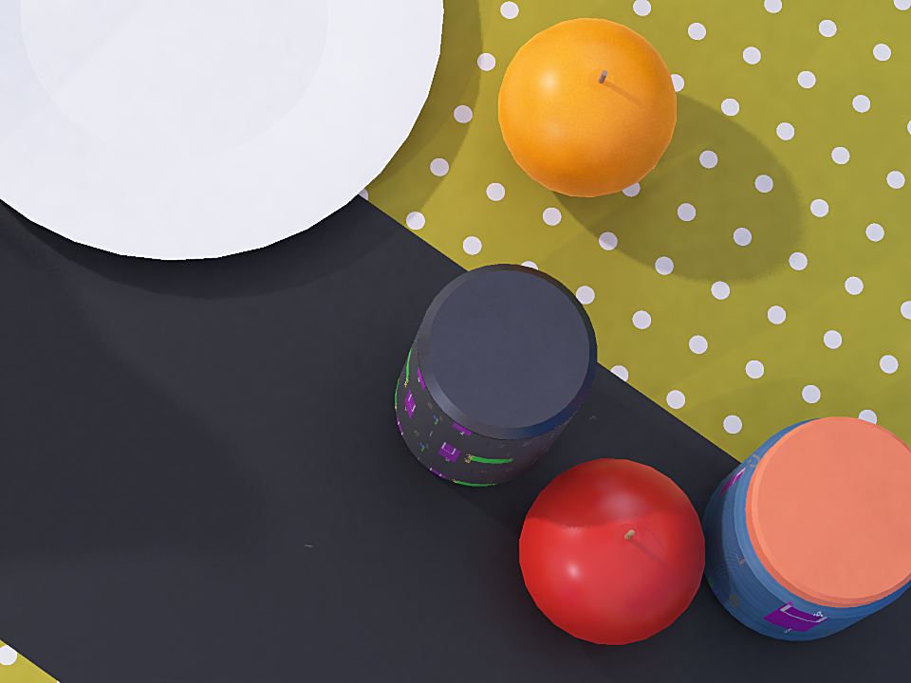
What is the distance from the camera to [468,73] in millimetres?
1238

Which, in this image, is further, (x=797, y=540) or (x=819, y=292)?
(x=819, y=292)

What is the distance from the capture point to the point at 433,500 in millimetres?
1188

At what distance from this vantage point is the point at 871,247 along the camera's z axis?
1.240 metres

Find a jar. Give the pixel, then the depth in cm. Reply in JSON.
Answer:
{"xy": [812, 529], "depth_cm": 110.3}

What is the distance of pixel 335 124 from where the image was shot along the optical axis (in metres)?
1.213

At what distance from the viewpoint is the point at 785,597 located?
1.114 meters

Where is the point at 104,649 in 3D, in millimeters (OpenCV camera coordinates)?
(-151, 132, 1157)

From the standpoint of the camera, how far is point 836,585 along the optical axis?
109.8 centimetres

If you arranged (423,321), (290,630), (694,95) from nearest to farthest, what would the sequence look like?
1. (423,321)
2. (290,630)
3. (694,95)

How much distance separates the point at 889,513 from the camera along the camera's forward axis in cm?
110.8

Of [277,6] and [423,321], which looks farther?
[277,6]

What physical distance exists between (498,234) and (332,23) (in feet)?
0.405

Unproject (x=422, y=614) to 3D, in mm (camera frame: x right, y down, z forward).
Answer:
(-14, 119, 1176)

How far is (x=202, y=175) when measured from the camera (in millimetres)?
1205

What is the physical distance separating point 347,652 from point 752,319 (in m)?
0.240

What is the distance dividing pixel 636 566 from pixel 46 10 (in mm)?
369

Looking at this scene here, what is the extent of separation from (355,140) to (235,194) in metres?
0.059
